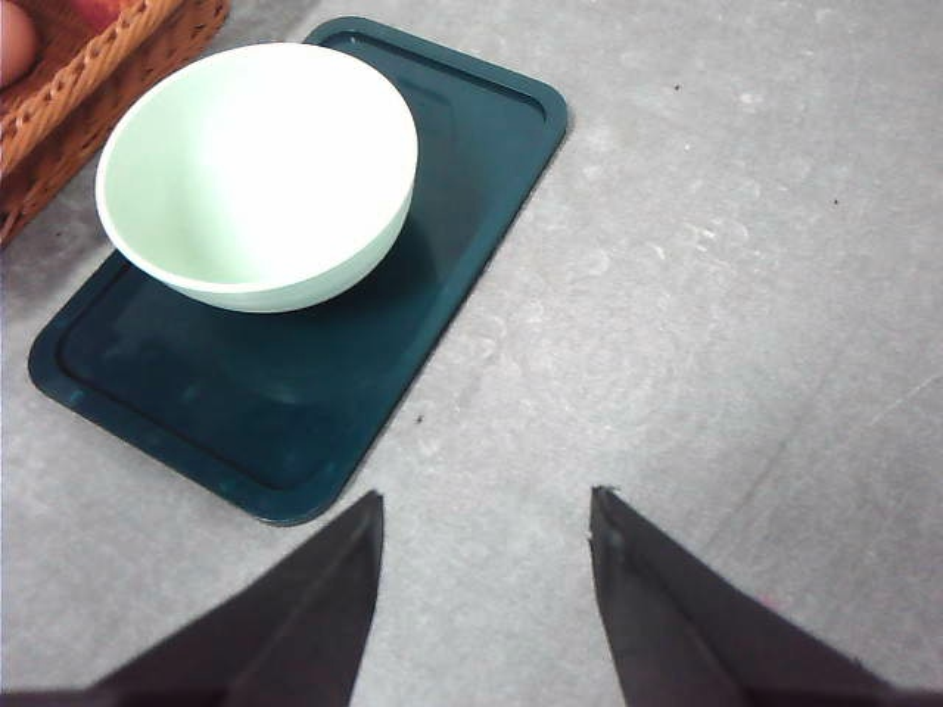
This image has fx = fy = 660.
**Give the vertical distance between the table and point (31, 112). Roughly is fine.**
It's 6 centimeters up.

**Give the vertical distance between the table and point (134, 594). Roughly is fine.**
It's 0 centimeters up.

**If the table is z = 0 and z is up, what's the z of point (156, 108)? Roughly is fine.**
Its height is 6 centimeters.

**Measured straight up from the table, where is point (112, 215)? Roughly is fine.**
Its height is 6 centimeters.

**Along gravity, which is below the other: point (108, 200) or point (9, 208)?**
It's point (9, 208).

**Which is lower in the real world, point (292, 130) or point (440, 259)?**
It's point (440, 259).

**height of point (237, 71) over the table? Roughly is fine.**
It's 6 centimeters up.

